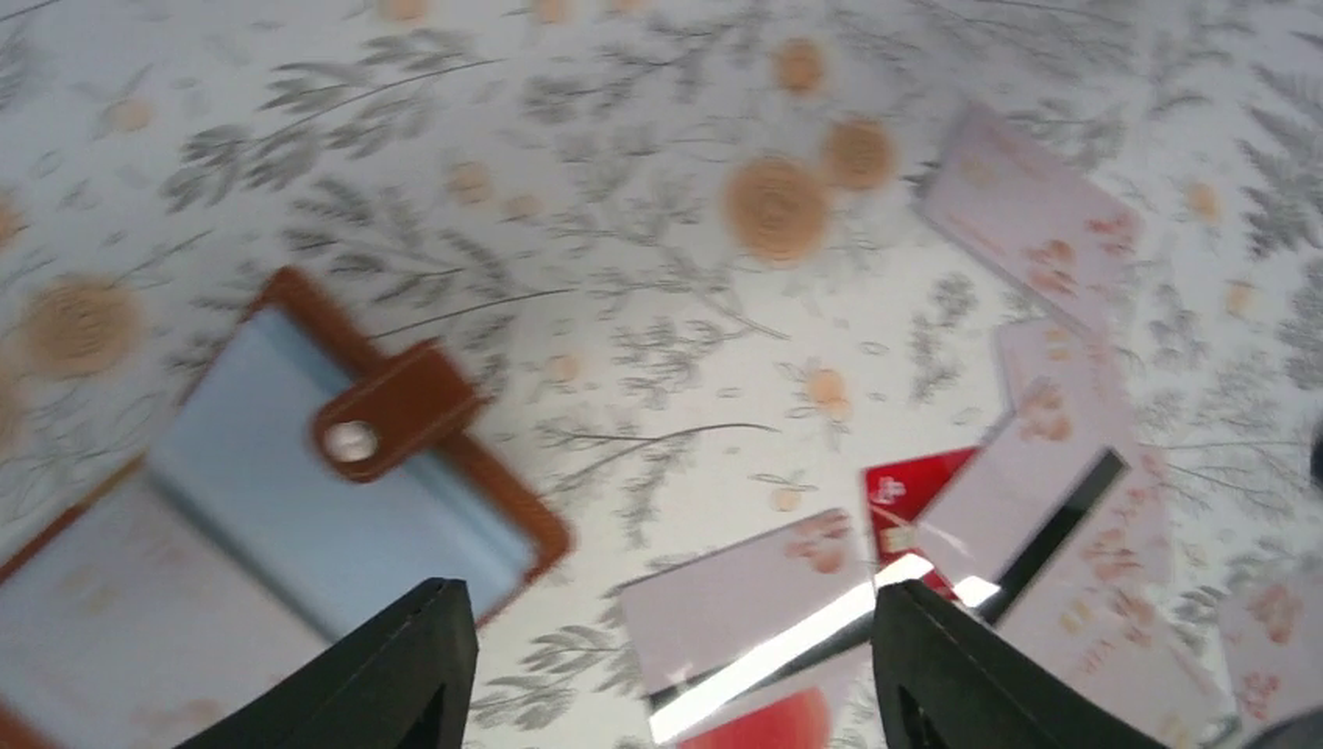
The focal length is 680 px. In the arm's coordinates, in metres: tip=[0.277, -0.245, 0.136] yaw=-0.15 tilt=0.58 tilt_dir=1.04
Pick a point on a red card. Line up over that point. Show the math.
Red card: at (902, 484)
Where the gripper would land: (584, 517)
Gap right in the picture ≈ 0.115 m
Gap up in the picture ≈ 0.007 m
Picture right, in the arm's axes = (cos(yaw), sin(yaw)) = (cos(-0.15), sin(-0.15)) = (0.989, -0.149)
Picture up, in the arm's axes = (-sin(yaw), cos(yaw)) = (0.149, 0.989)
Move = gap right × picture right + gap up × picture up = 0.115 × (0.989, -0.149) + 0.007 × (0.149, 0.989) = (0.115, -0.010) m
Target = tip + move = (0.277, -0.245) + (0.115, -0.010) = (0.392, -0.255) m
Length of the move = √(0.115² + (-0.010)²) = 0.115 m
Lined up already (within 0.02 m)? 0.115 ≥ 0.02, so no
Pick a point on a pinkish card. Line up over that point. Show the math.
Pinkish card: at (1027, 214)
Where the gripper would land: (584, 517)
Gap right in the picture ≈ 0.172 m
Gap up in the picture ≈ 0.110 m
Picture right, in the arm's axes = (cos(yaw), sin(yaw)) = (cos(-0.15), sin(-0.15)) = (0.989, -0.149)
Picture up, in the arm's axes = (-sin(yaw), cos(yaw)) = (0.149, 0.989)
Move = gap right × picture right + gap up × picture up = 0.172 × (0.989, -0.149) + 0.110 × (0.149, 0.989) = (0.186, 0.083) m
Target = tip + move = (0.277, -0.245) + (0.186, 0.083) = (0.463, -0.162) m
Length of the move = √(0.186² + 0.083²) = 0.204 m
Lined up already (within 0.02 m)? 0.204 ≥ 0.02, so no
